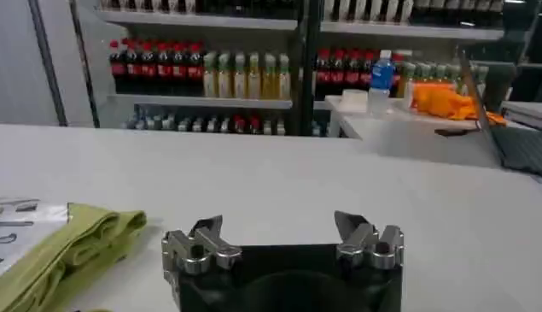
Q: distance from camera to point (55, 35)?
(A) 0.9 m (B) 1.8 m (C) 0.5 m
A: B
Q: Is point (140, 85) farther from the camera than point (442, 142)?
(A) No (B) Yes
A: B
Q: Find the real distance, not the image one, between point (340, 91) and point (211, 214).
(A) 0.8 m (B) 1.2 m
A: B
Q: Looking at this photo, is point (340, 91) farther from the camera than point (211, 214)?
(A) No (B) Yes
A: B
